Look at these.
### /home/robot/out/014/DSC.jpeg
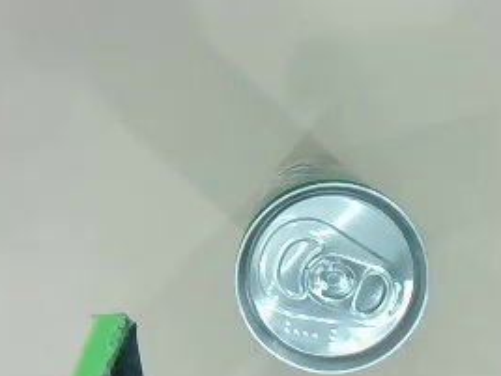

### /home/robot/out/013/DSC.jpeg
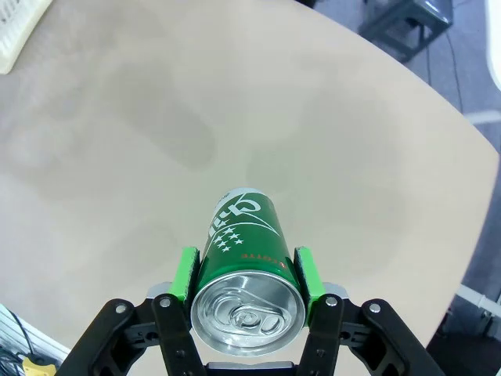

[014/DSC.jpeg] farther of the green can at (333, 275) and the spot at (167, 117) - the spot at (167, 117)
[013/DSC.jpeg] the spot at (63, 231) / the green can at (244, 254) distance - 323 millimeters
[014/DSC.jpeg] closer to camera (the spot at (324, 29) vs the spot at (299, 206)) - the spot at (299, 206)
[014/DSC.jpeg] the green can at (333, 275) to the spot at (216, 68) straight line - 161 millimeters
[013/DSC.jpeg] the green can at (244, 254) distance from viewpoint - 121 millimeters
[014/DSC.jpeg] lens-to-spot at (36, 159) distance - 327 millimeters
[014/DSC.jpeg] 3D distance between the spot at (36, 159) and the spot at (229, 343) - 132 millimeters
